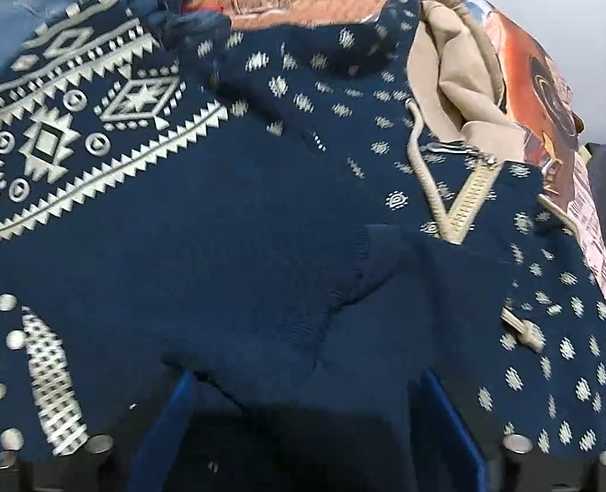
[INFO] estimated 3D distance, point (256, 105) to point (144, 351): 12.1 centimetres
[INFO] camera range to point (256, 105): 16.2 centimetres
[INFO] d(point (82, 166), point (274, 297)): 10.2 centimetres
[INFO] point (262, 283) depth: 11.6 centimetres
